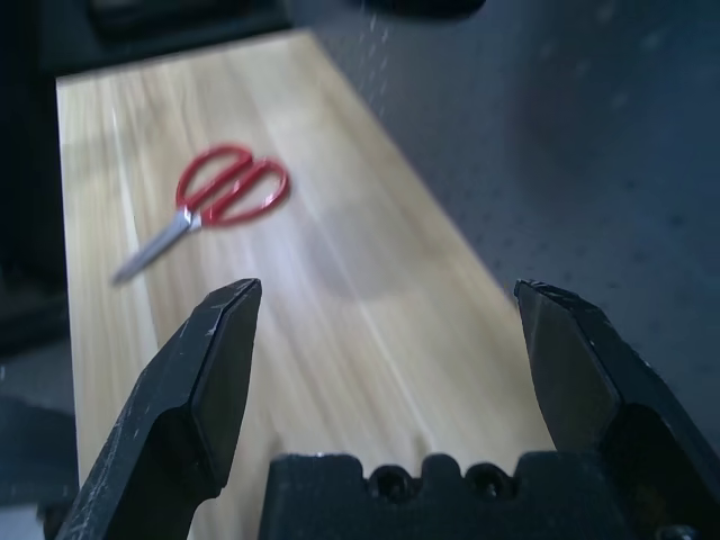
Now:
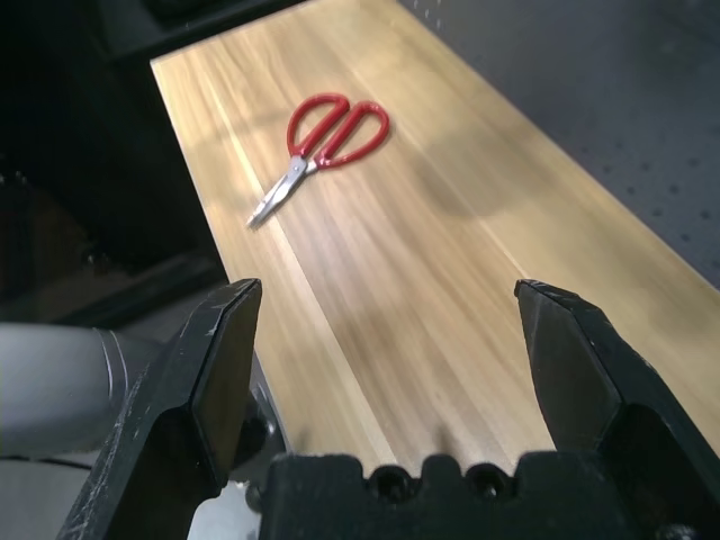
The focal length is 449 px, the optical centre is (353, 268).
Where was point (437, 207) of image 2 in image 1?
[318, 283]
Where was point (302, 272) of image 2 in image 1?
[155, 343]
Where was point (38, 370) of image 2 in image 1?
out of view
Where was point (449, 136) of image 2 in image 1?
[348, 205]
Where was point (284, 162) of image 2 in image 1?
[169, 215]
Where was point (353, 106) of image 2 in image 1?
[256, 161]
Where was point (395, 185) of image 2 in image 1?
[280, 252]
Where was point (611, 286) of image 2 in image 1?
[480, 394]
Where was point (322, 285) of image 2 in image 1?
hidden
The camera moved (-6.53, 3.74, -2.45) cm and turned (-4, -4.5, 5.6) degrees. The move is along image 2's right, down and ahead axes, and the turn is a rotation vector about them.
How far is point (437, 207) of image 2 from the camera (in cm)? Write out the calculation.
Match in image 1: (318, 283)
Lens distortion: small
Corrected for the turn = (318, 283) rotated by (4, 4.5, -5.6) degrees = (353, 253)
Shift in x = 353 - 437 = -84 px
Pixels from centre = 353 - 353 = 0 px
Depth = (focal length * move right - pixels from centre * move ahead) / shift = (449 * (-6.53) - 0 * (-2.45)) / (-84) = (-2931.97 - 0) / (-84) = -2931.97 / (-84) = 34.9 cm
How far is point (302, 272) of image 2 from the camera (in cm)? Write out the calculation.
Match in image 1: (155, 343)
Lens distortion: small
Corrected for the turn = (155, 343) rotated by (4, 4.5, -5.6) degrees = (204, 326)
Shift in x = 204 - 302 = -98 px
Pixels from centre = 204 - 353 = -149 px
Depth = (focal length * move right - pixels from centre * move ahead) / shift = (449 * (-6.53) - (-149) * (-2.45)) / (-98) = (-2931.97 - 365.05) / (-98) = -3297.02 / (-98) = 33.6 cm
